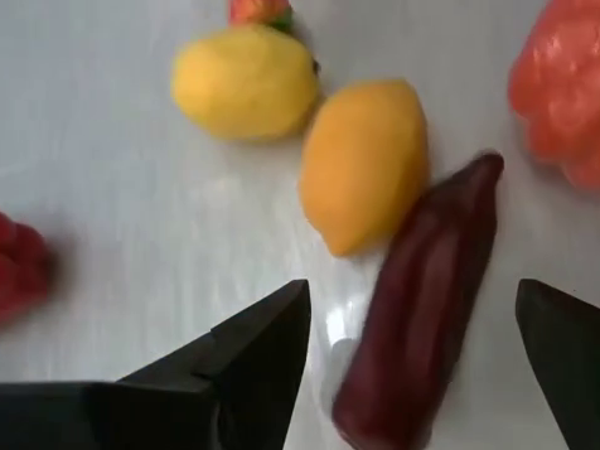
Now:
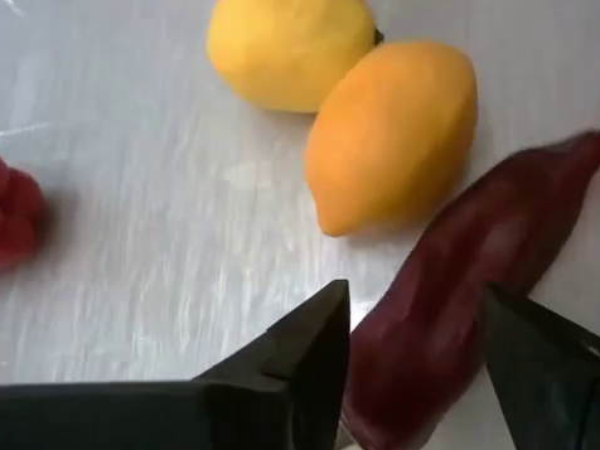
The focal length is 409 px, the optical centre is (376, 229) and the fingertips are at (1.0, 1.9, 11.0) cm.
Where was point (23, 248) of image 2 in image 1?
[35, 293]
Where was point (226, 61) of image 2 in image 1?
[191, 107]
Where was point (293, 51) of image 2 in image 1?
[247, 89]
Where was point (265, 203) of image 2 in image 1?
[242, 223]
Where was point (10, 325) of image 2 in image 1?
[36, 362]
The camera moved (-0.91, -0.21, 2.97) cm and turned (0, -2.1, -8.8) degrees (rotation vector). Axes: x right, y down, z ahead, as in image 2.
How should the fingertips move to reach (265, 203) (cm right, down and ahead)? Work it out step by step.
In image 1: (242, 223)
Lens distortion: small
Without the rotation = (242, 223) rotated by (0, 2.1, 8.8) degrees = (261, 204)
Parallax in x = 261 - 265 = -4 px, too small to triangulate
Depth by eye ≈ 18.1 cm
Right of the camera = (x - centre x) × depth / focal length = (265 - 376) × 18.1 / 409 = -4.9 cm
Down from the camera = (y - centre y) × depth / focal length = (203 - 229) × 18.1 / 409 = -1.2 cm
Offset = (right, down, depth) - fingertips = (-4.9, -1.2, 18.1) - (1.0, 1.9, 11.0) = (-5.9, -3.1, 7.1) cm
Would closing now pinch that exact spot? no
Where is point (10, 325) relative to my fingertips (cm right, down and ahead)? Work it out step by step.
In image 1: (36, 362)
Lens distortion: small
Without the rotation = (36, 362) rotated by (0, 2.1, 8.8) degrees = (45, 307)
Parallax in x = 45 - 10 = 35 px
Pixels from centre = 45 - 376 = -331 px
Depth = (focal length × move right - pixels from centre × move ahead) / parallax = (409 × (-0.91) - (-331) × 2.97) / 35 = (-372.19 - (-983.07)) / 35 = 610.88 / 35 = 17.5 cm
Right of the camera ≈ -15.9 cm
Down from the camera ≈ 4.2 cm
Offset = (right, down, depth) - fingertips = (-15.9, 4.2, 17.5) - (1.0, 1.9, 11.0) = (-16.9, 2.3, 6.5) cm
Would closing now pinch that exact spot? no
